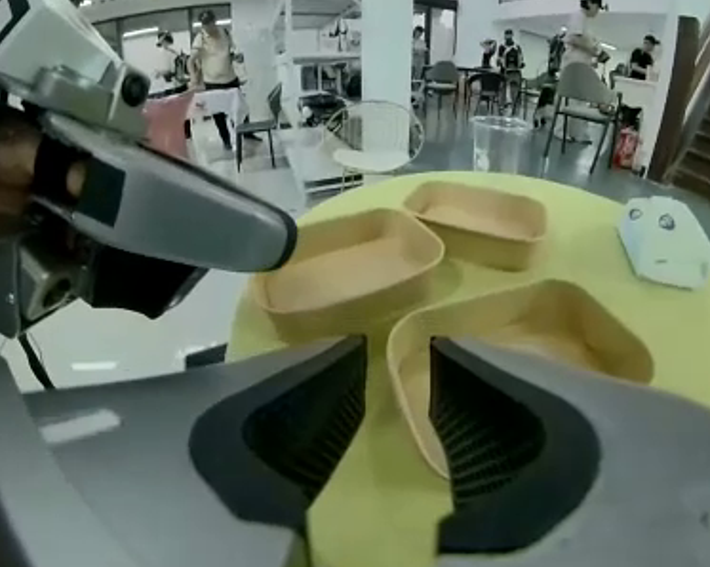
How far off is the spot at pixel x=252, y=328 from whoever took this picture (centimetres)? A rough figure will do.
26cm
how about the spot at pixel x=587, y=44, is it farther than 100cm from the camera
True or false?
true
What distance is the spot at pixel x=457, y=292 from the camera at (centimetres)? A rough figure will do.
27cm
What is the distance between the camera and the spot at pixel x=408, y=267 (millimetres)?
300mm
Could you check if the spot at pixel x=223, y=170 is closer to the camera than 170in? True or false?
true
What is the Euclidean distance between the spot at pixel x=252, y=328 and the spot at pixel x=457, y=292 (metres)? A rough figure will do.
0.19m
